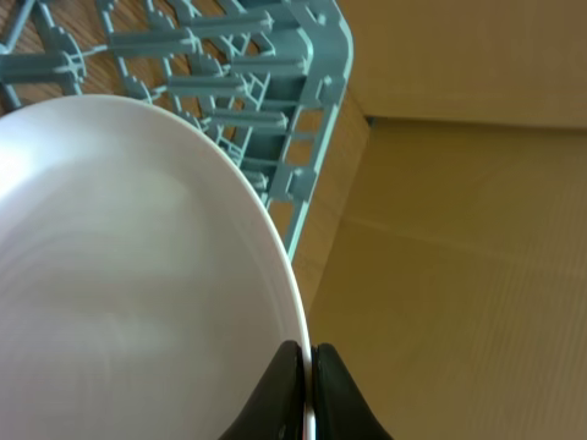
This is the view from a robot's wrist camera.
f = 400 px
is the spot at pixel <219, 21> further away than 20 cm from cam
Answer: yes
Measure how far the spot at pixel <283, 50> and the spot at pixel <426, 309> are from each other. A rough figure will do. Answer in a sentence.
Answer: The spot at pixel <426, 309> lies at a distance from the spot at pixel <283, 50> of about 38 cm.
Which one is deeper in the image, the spot at pixel <283, 50> or the spot at pixel <536, 351>? Answer in a sentence.
Answer: Looking at the spot at pixel <536, 351> and the spot at pixel <283, 50>, the one further back is the spot at pixel <536, 351>.
Of the spot at pixel <11, 312> and the spot at pixel <426, 309>, which one is farther from the camera? Answer in a sentence.
Answer: Between the spot at pixel <426, 309> and the spot at pixel <11, 312>, the greater distance from the camera belongs to the spot at pixel <426, 309>.
Out of the spot at pixel <509, 213> and the spot at pixel <58, 76>, which one is the farther away? Answer in a sentence.
Answer: Of the spot at pixel <509, 213> and the spot at pixel <58, 76>, the camera is farther from the spot at pixel <509, 213>.
